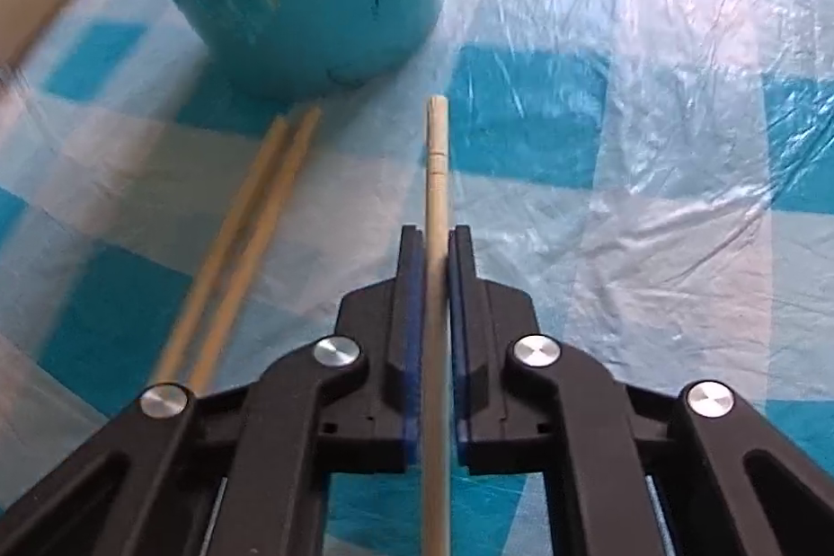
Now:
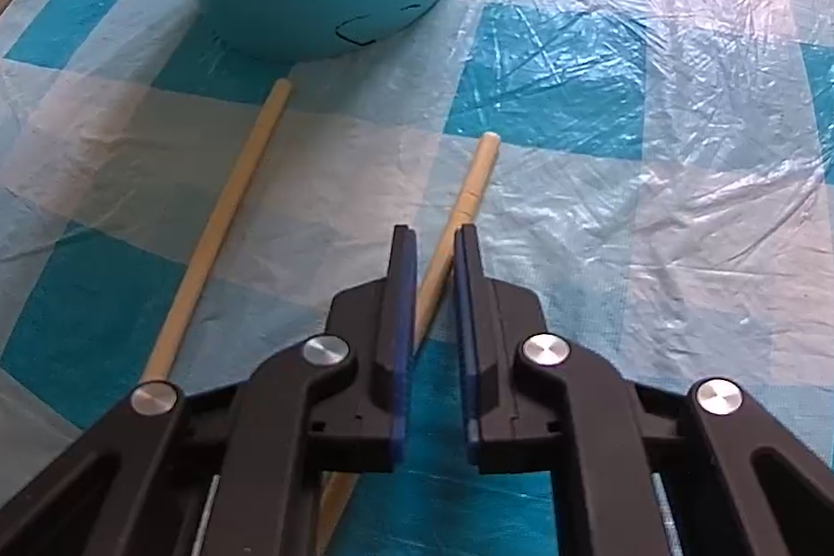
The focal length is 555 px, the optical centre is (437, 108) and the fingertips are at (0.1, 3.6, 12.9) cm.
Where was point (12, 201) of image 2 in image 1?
[46, 221]
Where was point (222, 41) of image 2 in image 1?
[231, 83]
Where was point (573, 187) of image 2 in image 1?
[528, 214]
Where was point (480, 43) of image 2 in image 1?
[456, 82]
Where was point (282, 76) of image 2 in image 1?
[281, 114]
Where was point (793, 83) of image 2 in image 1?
[748, 113]
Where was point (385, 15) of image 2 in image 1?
[371, 60]
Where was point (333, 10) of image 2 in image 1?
[324, 57]
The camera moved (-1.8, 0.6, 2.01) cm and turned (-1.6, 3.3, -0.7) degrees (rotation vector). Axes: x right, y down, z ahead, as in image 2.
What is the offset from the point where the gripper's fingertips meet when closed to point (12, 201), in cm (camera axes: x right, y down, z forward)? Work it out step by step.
Match in image 1: (46, 221)
Lens distortion: too large to triangulate
Estimated depth: about 15.4 cm
Right of the camera: about -15.3 cm
Down from the camera: about 3.4 cm
From the fingertips = (right, down, depth) - fingertips = (-15.3, 3.4, 15.4) - (0.1, 3.6, 12.9) = (-15.4, -0.2, 2.5) cm
Between the fingers? no
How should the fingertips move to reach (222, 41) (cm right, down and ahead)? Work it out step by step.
Match in image 1: (231, 83)
Lens distortion: small
Corrected for the turn = (231, 83) rotated by (1.6, -3.3, 0.7) degrees = (194, 64)
Shift in x = 194 - 222 = -28 px
Pixels from centre = 194 - 437 = -243 px
Depth = (focal length * move right - pixels from centre * move ahead) / shift = (555 * (-1.8) - (-243) * 2.01) / (-28) = (-999 - (-488.43)) / (-28) = -510.57 / (-28) = 18.2 cm
Right of the camera: about -7.5 cm
Down from the camera: about -2.3 cm
From the fingertips = (right, down, depth) - fingertips = (-7.5, -2.3, 18.2) - (0.1, 3.6, 12.9) = (-7.6, -5.9, 5.3) cm
Between the fingers? no
